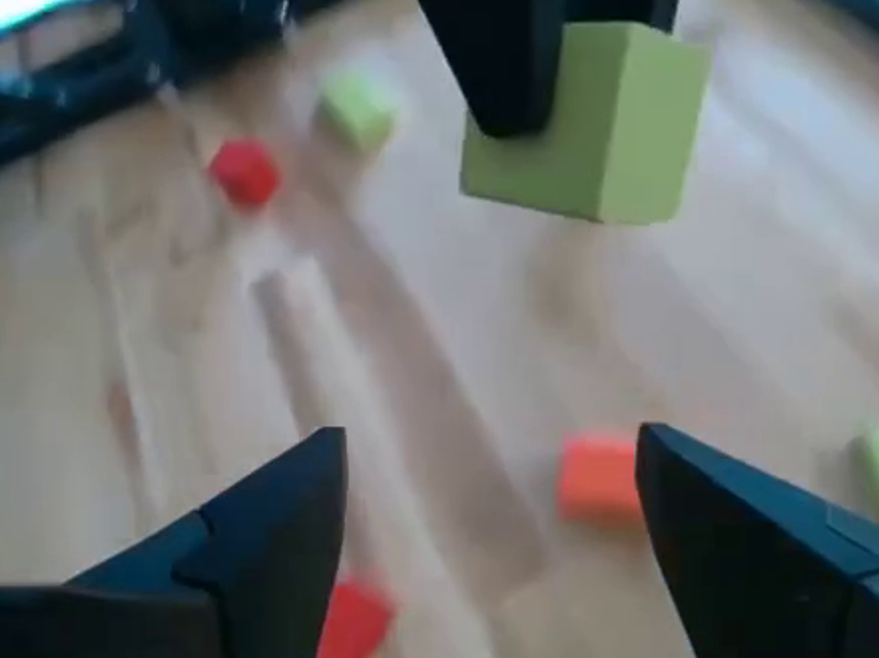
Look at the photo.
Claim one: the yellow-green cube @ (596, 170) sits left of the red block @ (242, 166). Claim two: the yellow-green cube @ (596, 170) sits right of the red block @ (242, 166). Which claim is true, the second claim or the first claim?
The second claim.
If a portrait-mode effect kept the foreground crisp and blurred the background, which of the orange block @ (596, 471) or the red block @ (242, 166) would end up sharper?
The orange block.
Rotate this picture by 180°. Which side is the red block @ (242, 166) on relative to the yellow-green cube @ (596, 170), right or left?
Right.
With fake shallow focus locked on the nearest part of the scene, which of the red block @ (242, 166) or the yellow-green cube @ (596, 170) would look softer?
The red block.
